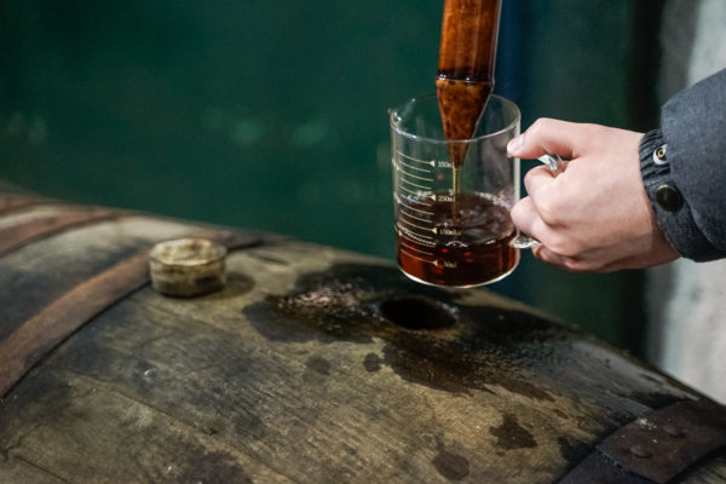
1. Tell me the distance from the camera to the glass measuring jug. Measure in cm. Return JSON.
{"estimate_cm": 71.8}
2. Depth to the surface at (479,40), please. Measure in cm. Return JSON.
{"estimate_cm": 67.4}
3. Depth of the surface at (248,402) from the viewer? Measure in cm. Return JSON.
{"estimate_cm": 71.1}
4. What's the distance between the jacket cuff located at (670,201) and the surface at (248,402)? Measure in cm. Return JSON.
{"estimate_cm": 29.5}
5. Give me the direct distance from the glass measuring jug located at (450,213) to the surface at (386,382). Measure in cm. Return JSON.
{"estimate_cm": 12.0}
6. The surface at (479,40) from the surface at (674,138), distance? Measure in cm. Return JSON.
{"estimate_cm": 13.2}
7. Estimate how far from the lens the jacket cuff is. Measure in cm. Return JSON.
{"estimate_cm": 64.8}
